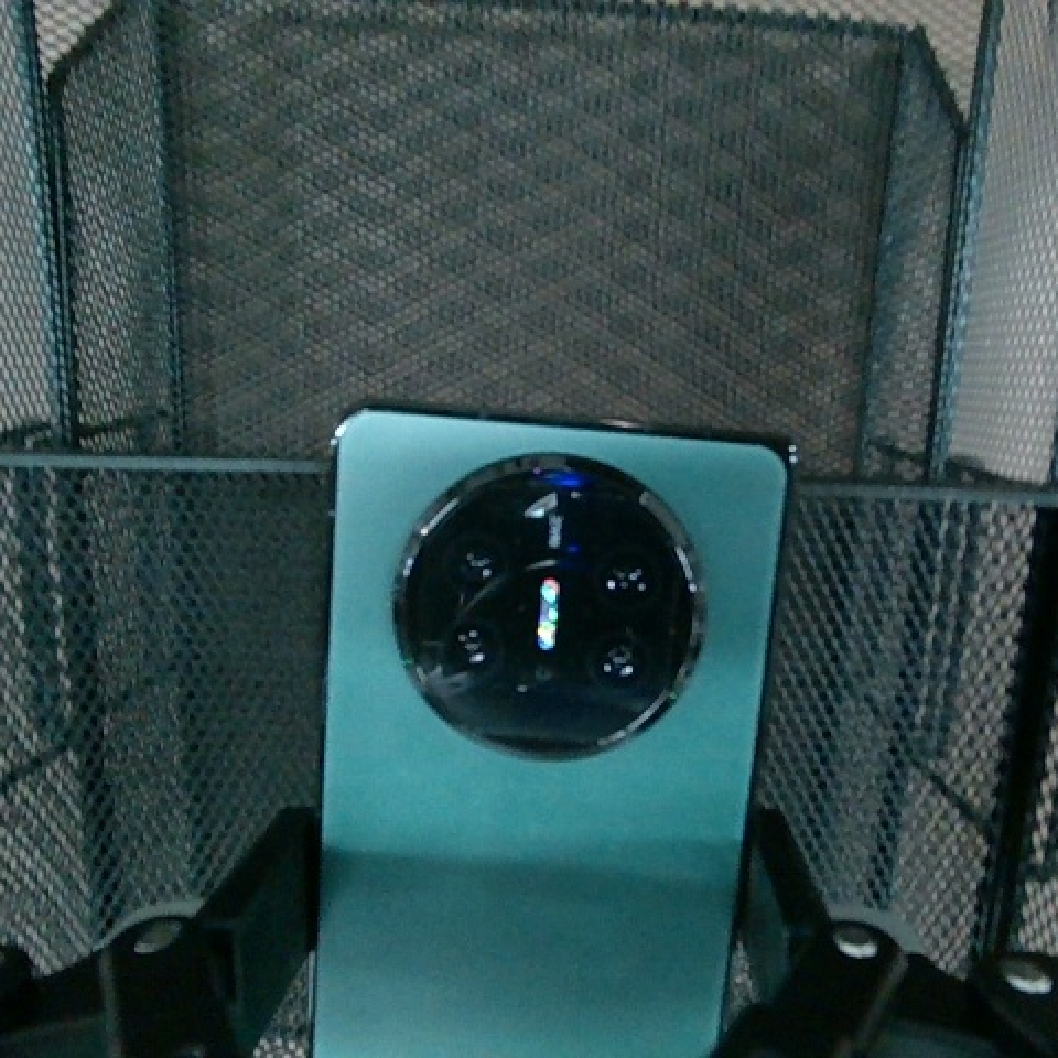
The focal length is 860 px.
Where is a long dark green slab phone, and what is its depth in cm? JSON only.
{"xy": [552, 600], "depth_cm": 12.8}
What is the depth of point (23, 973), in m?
0.10
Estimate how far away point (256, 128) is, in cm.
27.3
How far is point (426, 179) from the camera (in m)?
0.28
